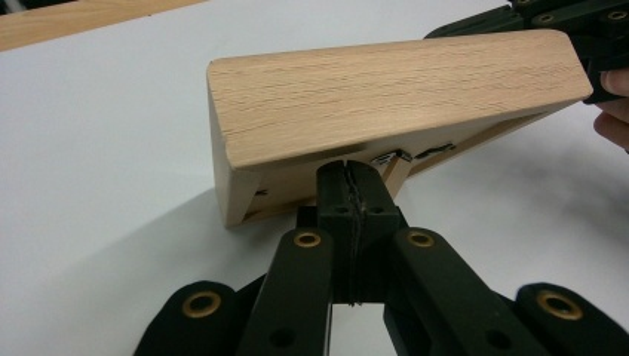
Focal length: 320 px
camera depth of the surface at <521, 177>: 23.6 cm
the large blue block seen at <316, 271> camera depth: Not in view
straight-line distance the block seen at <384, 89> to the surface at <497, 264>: 15.7 cm
